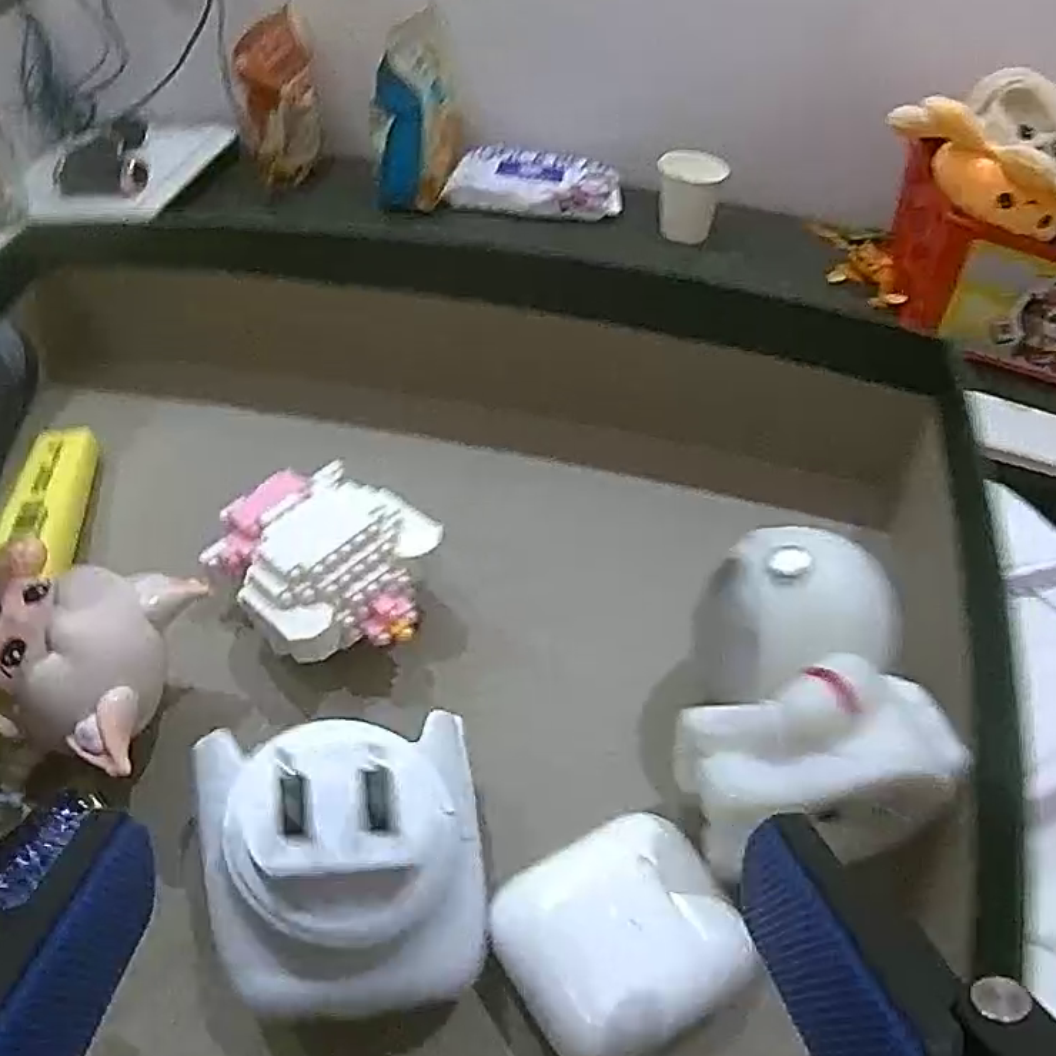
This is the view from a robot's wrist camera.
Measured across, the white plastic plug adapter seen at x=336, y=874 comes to 0.05 meters.
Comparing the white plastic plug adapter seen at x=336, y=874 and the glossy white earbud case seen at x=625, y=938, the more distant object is the glossy white earbud case.
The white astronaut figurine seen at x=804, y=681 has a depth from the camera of 0.14 meters.
